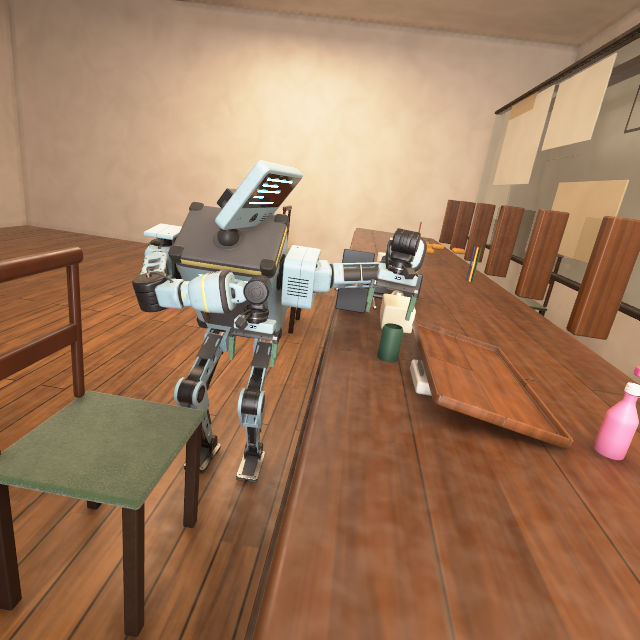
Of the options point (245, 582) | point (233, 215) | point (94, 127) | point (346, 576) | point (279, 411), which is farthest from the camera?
point (94, 127)

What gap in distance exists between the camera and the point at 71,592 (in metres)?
1.209

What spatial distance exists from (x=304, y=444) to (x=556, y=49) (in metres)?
6.422

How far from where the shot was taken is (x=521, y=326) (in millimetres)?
1765

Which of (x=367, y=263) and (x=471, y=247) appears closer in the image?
(x=367, y=263)

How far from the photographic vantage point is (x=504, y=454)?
2.698ft

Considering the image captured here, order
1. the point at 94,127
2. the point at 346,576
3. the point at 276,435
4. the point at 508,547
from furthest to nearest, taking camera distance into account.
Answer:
the point at 94,127 > the point at 276,435 > the point at 508,547 > the point at 346,576

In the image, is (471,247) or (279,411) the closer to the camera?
(279,411)

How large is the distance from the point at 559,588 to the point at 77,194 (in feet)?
24.368

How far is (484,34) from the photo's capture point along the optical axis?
5168 millimetres

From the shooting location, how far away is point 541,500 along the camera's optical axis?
0.704 metres

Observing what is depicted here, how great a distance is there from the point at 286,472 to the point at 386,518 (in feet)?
4.239

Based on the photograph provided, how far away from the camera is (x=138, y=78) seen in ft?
18.944

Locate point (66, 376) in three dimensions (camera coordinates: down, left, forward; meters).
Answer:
(0.321, 1.441, 2.356)

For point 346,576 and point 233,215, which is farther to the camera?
point 233,215

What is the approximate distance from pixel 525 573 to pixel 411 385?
0.540 metres

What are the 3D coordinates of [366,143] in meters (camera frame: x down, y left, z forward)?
(-2.434, -0.641, 5.717)

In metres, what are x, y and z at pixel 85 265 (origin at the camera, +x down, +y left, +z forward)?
(-0.620, 2.668, 4.716)

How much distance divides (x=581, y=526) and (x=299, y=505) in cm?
45.0

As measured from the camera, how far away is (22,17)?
18.693ft

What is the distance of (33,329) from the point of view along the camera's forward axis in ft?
9.504

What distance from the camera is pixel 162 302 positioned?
1.144 m

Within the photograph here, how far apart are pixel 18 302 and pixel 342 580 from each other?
12.420 ft
